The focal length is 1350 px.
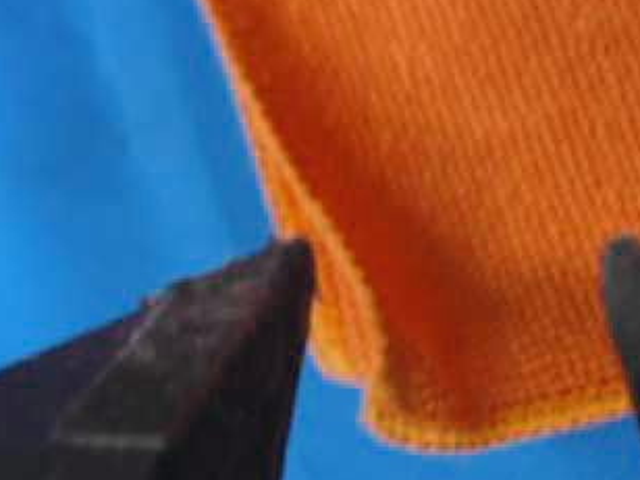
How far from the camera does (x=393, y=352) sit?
18.7 centimetres

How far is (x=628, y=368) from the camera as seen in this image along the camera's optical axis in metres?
0.14

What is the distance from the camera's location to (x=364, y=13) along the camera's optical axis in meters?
0.20

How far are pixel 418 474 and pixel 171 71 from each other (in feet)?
0.23

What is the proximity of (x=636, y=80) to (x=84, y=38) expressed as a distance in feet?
0.27

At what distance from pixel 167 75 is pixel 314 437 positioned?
59 mm

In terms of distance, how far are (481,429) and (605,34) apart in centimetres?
5.8

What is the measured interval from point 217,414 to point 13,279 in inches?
4.75

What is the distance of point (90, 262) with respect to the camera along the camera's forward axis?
210 millimetres

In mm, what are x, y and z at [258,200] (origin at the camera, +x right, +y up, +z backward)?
(-9, 6, -203)

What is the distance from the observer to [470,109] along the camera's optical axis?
191 mm

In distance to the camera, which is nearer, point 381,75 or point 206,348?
point 206,348

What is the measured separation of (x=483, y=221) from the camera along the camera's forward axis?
19.1 centimetres

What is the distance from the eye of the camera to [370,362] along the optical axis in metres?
0.19

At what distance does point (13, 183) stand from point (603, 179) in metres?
0.09

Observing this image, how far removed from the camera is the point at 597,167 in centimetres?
18.8

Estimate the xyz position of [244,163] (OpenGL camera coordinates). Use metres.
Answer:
(-0.011, 0.012, -0.203)

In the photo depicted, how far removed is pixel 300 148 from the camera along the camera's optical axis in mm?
190

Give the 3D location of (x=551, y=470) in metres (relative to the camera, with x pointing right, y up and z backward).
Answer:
(0.033, -0.033, -0.194)

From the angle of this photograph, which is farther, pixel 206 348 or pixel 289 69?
pixel 289 69
